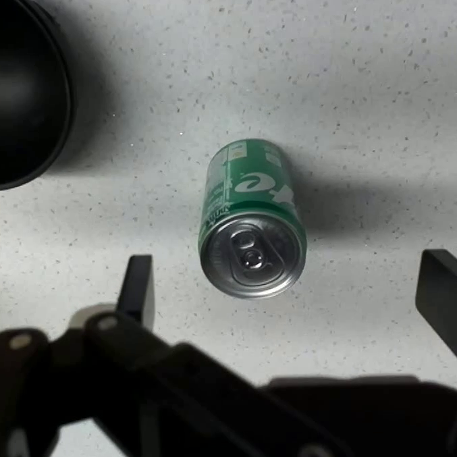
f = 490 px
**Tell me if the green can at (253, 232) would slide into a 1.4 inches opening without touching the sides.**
no

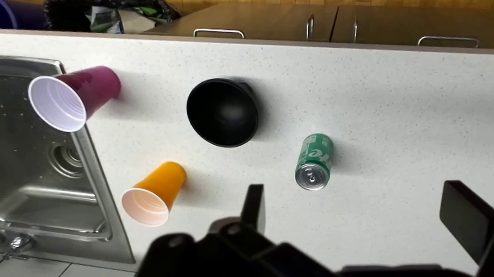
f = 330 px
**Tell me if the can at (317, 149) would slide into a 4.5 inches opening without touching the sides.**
yes

